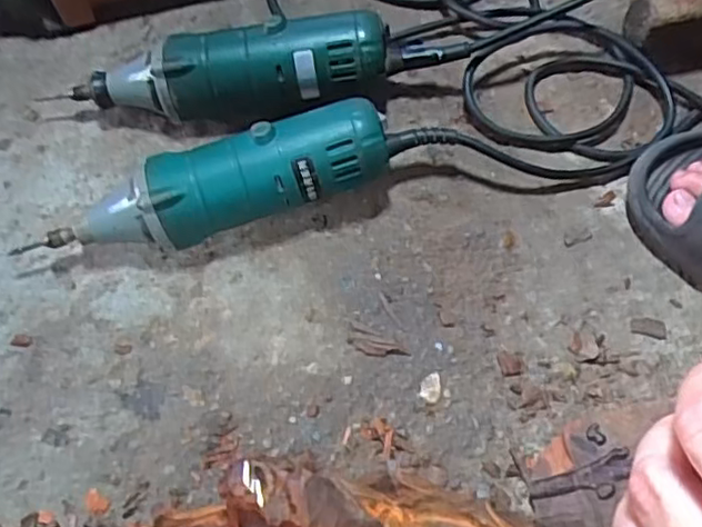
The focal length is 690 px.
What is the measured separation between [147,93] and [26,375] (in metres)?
0.190

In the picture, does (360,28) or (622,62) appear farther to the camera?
(622,62)

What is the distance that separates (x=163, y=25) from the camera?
516 mm

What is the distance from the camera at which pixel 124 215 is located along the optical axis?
40.4 cm

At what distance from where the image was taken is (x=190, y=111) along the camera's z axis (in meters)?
0.456

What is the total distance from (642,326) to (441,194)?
0.489 ft

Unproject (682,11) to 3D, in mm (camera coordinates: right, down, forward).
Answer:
(217, -165, 449)

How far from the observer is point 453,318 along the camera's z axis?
1.366 ft

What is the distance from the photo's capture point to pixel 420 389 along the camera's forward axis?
397mm

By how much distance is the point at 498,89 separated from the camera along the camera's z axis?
488mm

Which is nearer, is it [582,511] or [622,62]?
[582,511]

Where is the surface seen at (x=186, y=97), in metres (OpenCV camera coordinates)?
(-0.106, -0.107, 0.446)

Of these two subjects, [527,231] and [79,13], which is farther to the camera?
[79,13]

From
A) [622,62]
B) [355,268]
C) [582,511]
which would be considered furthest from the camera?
[622,62]

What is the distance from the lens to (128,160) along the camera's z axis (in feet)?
1.537

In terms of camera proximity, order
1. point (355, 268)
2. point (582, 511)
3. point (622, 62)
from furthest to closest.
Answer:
point (622, 62) > point (355, 268) > point (582, 511)

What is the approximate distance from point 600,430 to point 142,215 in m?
0.278

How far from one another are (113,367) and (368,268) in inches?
6.43

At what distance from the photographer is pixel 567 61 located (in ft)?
1.641

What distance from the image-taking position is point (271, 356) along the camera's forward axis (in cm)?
41.0

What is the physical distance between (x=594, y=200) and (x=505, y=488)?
20.2 cm

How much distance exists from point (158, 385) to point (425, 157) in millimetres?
224

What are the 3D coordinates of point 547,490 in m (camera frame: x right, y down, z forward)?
(0.104, 0.120, 0.364)
